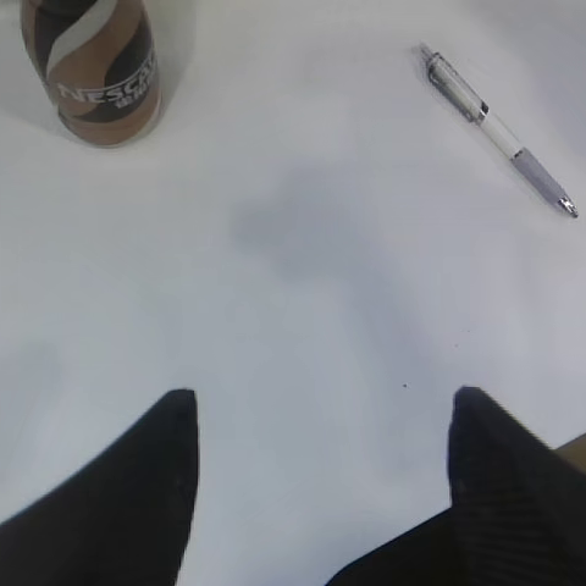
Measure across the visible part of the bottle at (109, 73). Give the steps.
Real size ≈ 5.6 cm
Edge pixels: (39, 73), (158, 73)
Size in the image = 158 - 39 = 119 px
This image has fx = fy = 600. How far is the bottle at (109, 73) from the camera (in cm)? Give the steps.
Depth = focal length * real size / size in the image = 600 * 5.6 / 119 = 28.2 cm
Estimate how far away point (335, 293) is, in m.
0.35
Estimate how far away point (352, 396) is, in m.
0.34
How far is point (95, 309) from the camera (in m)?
0.32
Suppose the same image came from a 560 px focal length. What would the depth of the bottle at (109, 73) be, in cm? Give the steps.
Depth = focal length * real size / size in the image = 560 * 5.6 / 119 = 26.4 cm
